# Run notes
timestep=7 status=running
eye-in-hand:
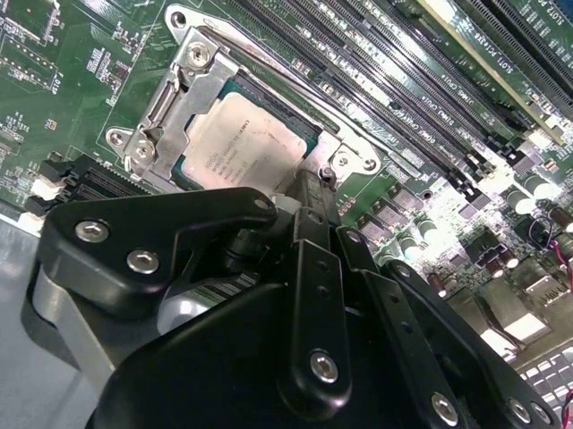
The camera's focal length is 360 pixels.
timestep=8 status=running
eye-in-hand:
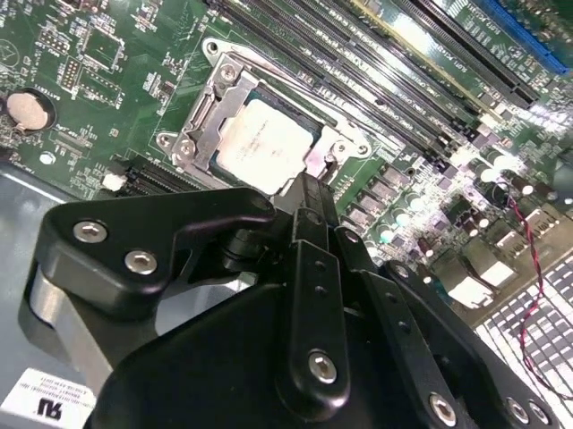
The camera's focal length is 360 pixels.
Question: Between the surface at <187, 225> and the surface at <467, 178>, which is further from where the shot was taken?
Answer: the surface at <467, 178>

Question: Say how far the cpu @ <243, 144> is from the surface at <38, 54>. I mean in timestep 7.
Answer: 8.6 centimetres

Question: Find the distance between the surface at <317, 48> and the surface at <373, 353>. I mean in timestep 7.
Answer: 10.6 centimetres

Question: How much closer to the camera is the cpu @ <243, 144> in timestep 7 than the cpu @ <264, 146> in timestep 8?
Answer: 4.5 centimetres

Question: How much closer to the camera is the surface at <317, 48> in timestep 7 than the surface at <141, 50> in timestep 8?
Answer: 4.3 centimetres

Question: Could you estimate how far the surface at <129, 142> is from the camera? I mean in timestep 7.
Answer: 15.0 centimetres

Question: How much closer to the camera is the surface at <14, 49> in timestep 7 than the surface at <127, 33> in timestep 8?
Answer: 3.5 centimetres

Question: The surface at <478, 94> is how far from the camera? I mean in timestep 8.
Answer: 18.4 centimetres

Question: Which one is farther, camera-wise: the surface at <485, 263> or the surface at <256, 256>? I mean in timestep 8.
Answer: the surface at <485, 263>

